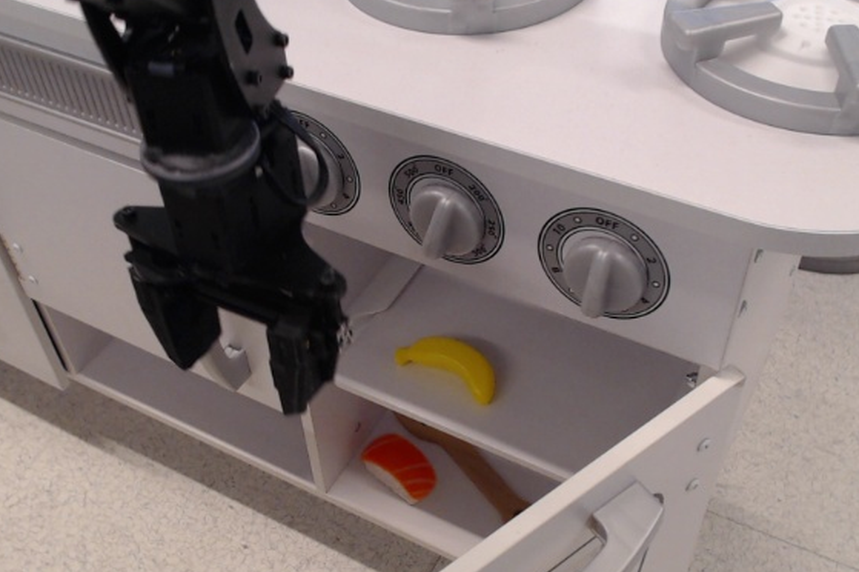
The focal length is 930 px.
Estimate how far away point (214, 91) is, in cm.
28.7
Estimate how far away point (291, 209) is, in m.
0.348
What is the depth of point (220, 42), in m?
0.271
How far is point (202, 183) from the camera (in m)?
0.300
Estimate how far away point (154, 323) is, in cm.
37.5
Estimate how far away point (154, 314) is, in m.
0.370
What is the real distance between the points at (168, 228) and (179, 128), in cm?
6.4
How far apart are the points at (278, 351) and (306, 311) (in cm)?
2.0
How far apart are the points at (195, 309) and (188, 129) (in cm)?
10.5
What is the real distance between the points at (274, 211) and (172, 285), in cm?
5.7
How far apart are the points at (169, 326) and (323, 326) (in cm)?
7.4
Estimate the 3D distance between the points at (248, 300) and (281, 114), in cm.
7.0
